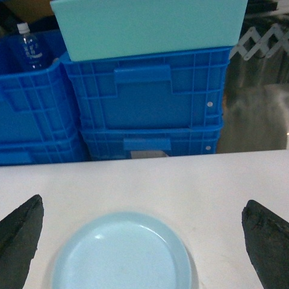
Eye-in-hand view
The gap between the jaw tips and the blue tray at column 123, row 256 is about 10.8 inches.
